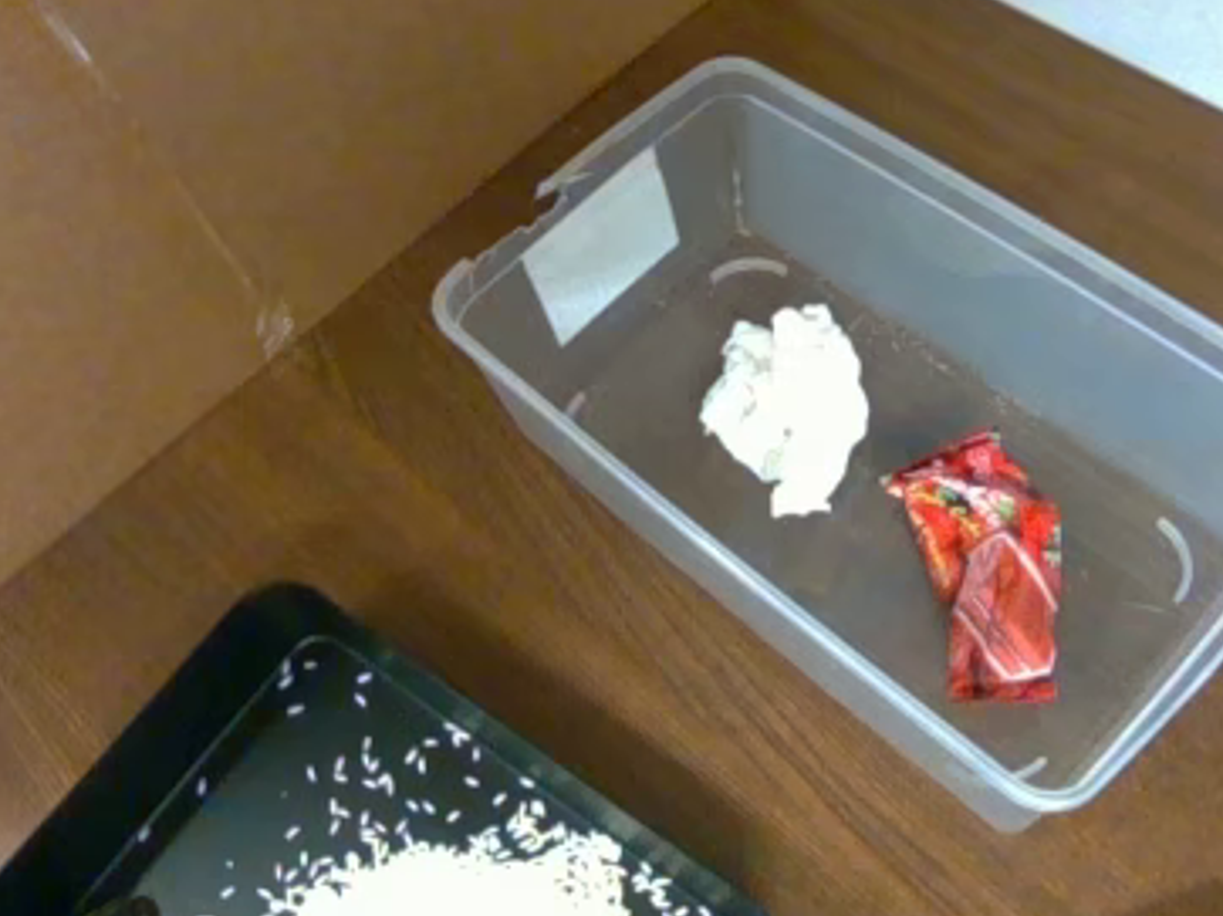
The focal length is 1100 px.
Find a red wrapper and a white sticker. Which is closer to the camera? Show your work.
Red wrapper: at (981, 515), depth ≈ 44.1 cm
White sticker: at (616, 234), depth ≈ 50.6 cm
Compare the depths: 44.1 < 50.6
Closer: red wrapper
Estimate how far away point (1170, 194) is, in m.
0.548
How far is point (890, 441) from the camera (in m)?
0.502
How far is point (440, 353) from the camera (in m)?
0.553
